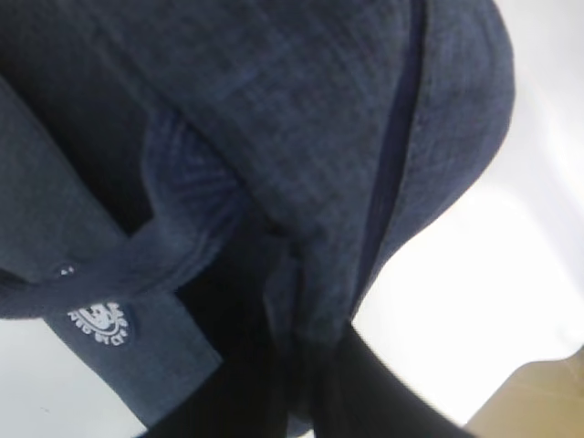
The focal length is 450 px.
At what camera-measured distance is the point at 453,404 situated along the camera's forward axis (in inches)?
11.50

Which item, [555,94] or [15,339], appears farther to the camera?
[555,94]

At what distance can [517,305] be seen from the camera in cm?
33.6

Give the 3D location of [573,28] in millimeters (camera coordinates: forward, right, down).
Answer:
(488, 304, -190)

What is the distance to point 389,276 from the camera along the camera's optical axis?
308 millimetres

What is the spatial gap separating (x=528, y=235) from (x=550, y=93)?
0.531 ft

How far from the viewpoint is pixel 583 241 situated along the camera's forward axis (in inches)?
15.03

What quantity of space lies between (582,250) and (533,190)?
6.4 centimetres

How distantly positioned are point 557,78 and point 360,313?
1.091 ft

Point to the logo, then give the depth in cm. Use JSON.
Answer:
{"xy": [98, 321], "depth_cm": 14.5}

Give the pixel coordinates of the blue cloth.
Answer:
(301, 119)

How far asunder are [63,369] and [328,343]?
7.43 inches

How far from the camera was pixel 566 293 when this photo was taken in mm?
356

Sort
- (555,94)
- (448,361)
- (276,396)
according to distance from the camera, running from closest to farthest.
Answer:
(276,396) → (448,361) → (555,94)

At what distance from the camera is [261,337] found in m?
0.092

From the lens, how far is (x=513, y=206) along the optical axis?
36.8 cm

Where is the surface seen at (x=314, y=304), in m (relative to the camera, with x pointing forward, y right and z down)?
(0.088, 0.004, 0.020)

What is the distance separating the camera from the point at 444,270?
1.065 ft

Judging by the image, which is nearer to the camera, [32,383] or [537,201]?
[32,383]
